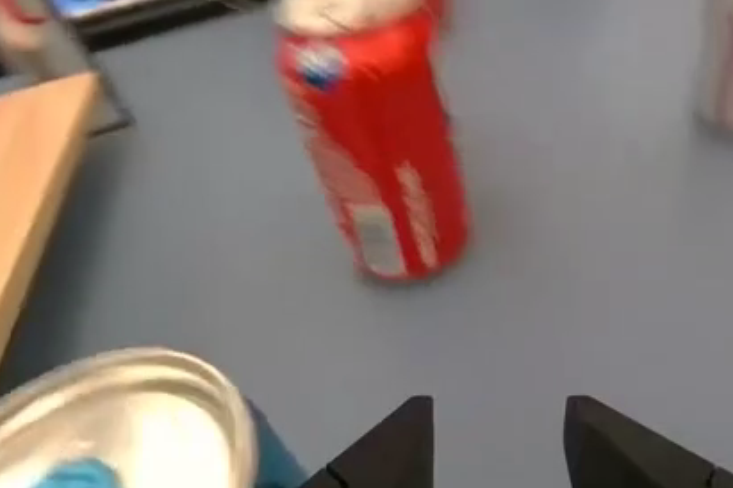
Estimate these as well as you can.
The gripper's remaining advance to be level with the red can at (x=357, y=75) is 12.1 cm.
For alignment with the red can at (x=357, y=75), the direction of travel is left.
